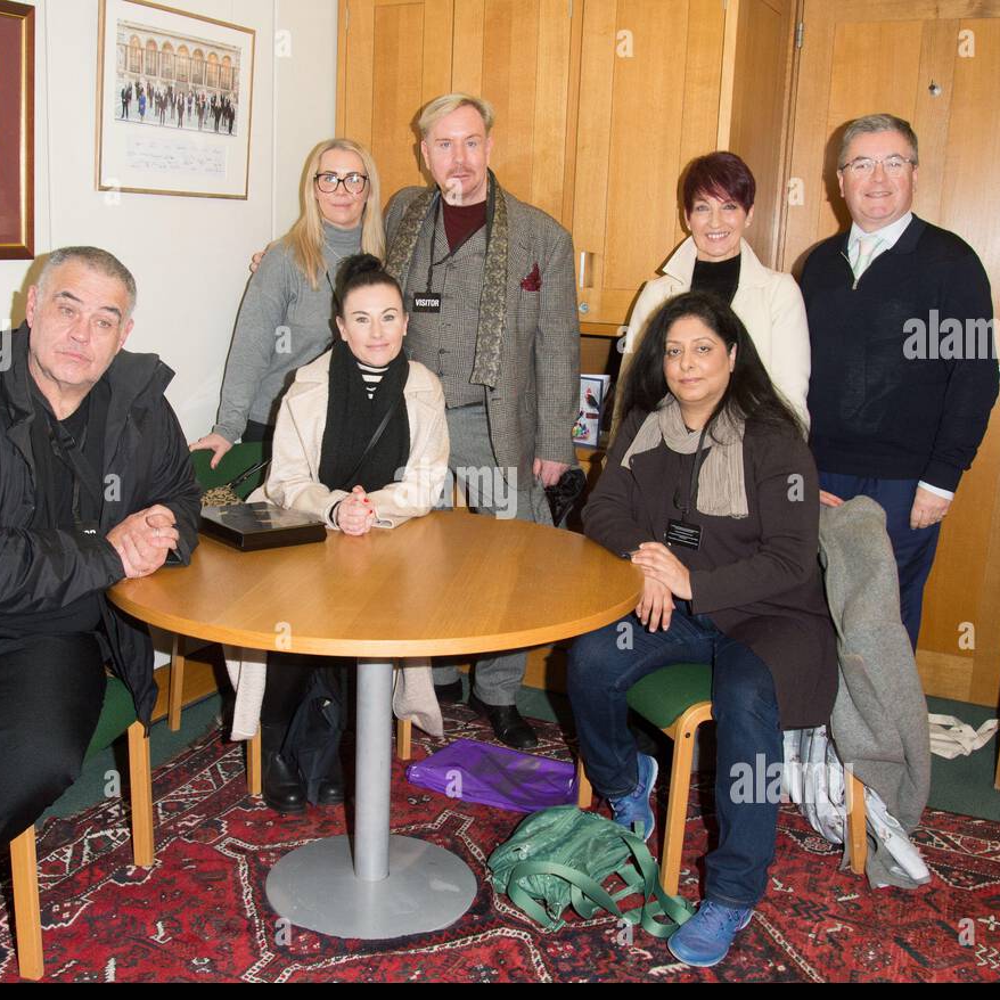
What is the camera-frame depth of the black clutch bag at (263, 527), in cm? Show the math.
Edge pixels: (199, 526), (325, 527)
Actual size across the line of sight ≈ 27.3 cm
Size in pixels = √((325 - 199)² + (527 - 526)²) = 126 px
Focal length ≈ 1200 px
Depth = focal length · actual size / size in pixels = 1200 · 27.3 / 126 = 260.0 cm
